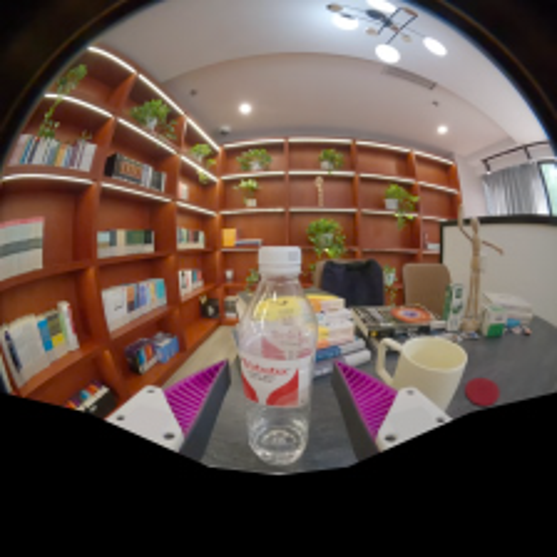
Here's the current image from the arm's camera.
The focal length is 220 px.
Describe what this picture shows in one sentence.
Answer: A gripper with purple ridged finger pads is positioned around a clear plastic bottle on a dark table, with a mug and books nearby and wooden bookshelves holding books and green plants in the background.
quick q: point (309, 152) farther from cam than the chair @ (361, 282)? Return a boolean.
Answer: True
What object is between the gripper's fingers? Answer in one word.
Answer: Bottle
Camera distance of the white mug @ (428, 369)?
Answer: 6.0 in
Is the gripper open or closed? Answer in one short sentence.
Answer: The gripper is open.
